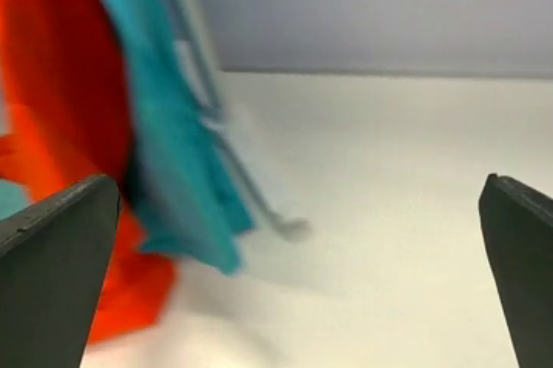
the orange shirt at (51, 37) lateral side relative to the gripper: left
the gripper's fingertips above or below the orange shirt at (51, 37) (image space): below
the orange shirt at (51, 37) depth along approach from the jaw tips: 0.267 m
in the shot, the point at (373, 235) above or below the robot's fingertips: below
